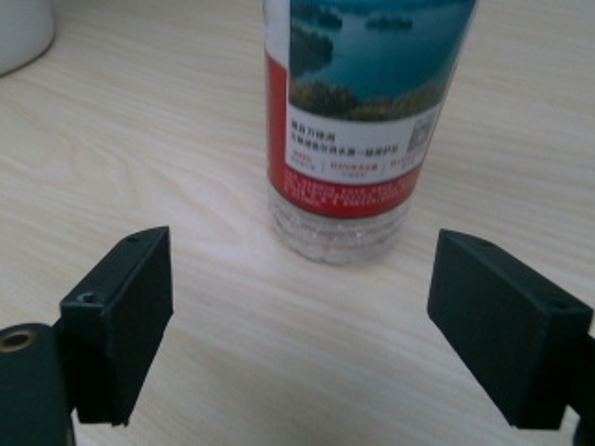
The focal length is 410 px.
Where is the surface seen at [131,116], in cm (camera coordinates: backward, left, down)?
(-24.3, 10.4, -6.7)

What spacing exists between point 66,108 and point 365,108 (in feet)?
0.705

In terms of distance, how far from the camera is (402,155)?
13.5cm

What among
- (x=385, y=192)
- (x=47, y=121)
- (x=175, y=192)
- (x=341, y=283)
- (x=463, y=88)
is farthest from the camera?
(x=463, y=88)

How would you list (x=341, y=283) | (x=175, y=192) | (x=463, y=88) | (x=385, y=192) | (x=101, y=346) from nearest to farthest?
(x=101, y=346) → (x=385, y=192) → (x=341, y=283) → (x=175, y=192) → (x=463, y=88)

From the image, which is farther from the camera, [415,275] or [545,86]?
[545,86]

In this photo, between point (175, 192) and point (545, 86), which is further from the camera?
point (545, 86)

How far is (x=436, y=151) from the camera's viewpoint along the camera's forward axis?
232 millimetres

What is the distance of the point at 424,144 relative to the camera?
140 mm

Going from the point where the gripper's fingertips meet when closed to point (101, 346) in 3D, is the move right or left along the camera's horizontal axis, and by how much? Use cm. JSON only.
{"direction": "left", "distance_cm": 3.1}

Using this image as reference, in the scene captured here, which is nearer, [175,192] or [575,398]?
[575,398]

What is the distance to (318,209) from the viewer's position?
0.151 meters

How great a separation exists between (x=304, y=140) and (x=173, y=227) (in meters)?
0.092

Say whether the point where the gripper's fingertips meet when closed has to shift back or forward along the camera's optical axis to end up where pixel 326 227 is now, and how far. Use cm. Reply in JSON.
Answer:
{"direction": "forward", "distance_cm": 4.6}

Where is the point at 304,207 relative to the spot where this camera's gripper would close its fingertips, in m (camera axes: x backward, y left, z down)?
(-0.042, -0.004, -0.012)

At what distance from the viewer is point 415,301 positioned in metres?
0.173

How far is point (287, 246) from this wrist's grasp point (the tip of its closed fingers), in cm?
7.6

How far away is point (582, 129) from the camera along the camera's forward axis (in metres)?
0.247

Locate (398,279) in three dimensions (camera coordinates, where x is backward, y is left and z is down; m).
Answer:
(-0.180, -0.043, 0.025)

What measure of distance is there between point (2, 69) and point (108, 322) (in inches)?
11.42

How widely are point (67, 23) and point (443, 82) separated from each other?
0.326m

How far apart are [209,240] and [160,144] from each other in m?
0.077

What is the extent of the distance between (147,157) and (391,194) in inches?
5.56

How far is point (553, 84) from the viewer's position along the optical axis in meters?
0.275

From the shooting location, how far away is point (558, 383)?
2.84 inches

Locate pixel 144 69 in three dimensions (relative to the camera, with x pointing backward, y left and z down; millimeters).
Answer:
(-275, 108, -108)

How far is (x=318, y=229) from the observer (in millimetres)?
160
